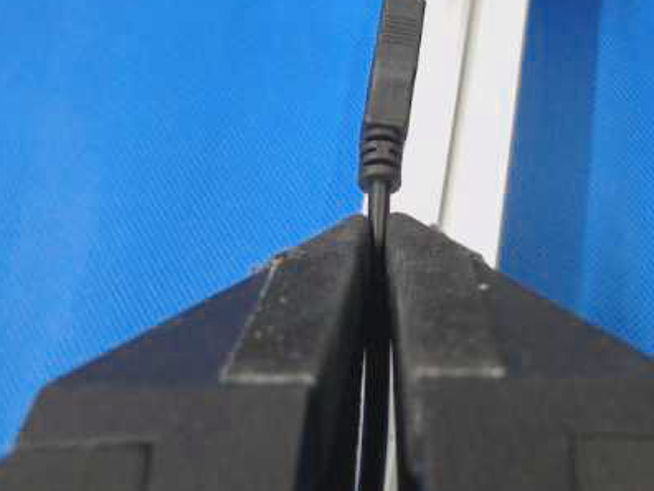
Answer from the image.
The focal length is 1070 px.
the depth at the plug? I need it in inches. A rough figure will do. -> 6
